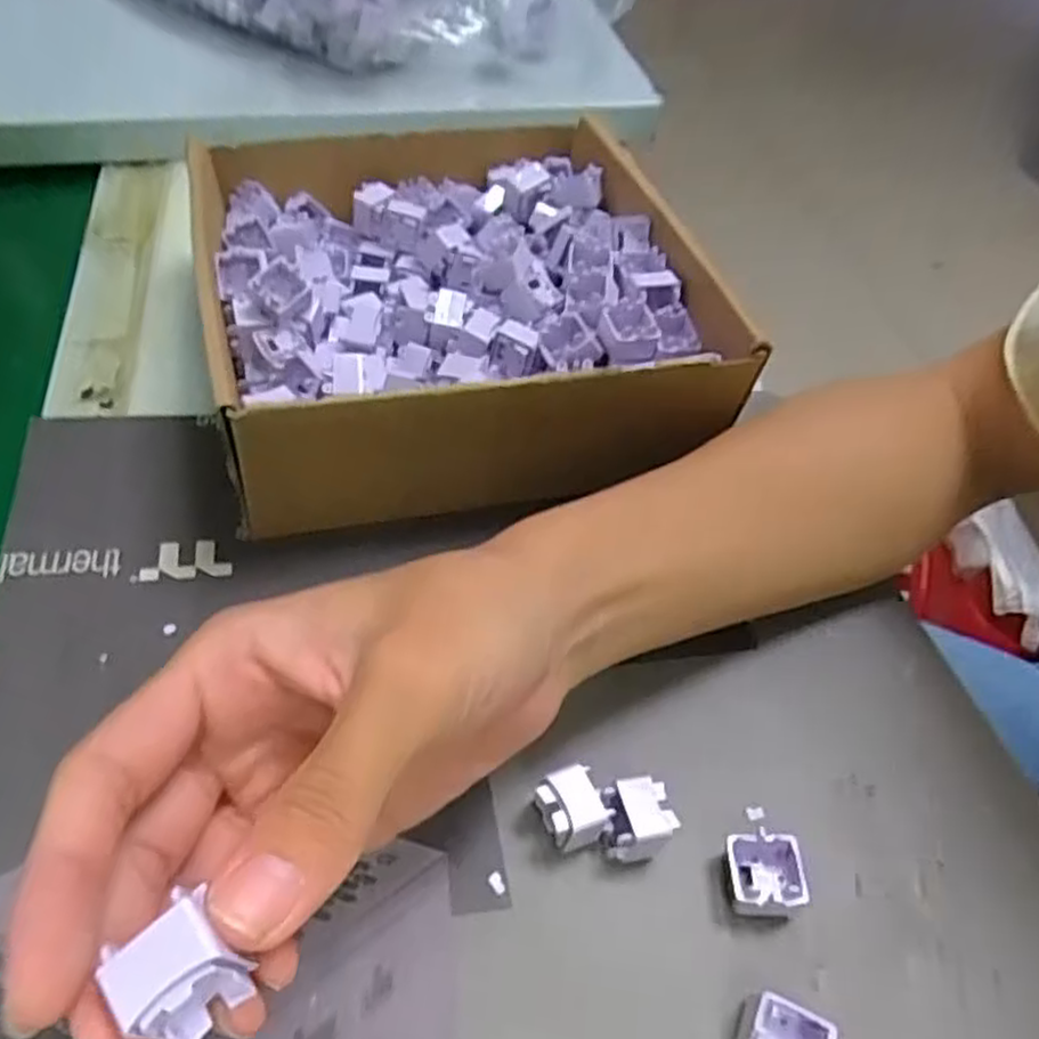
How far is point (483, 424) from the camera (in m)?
0.34
